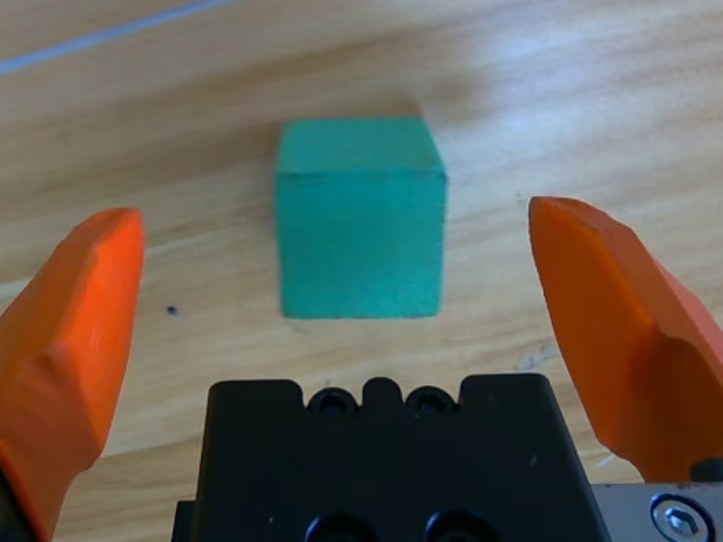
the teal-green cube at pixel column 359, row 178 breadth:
3.9 cm
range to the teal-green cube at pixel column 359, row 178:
15.0 cm
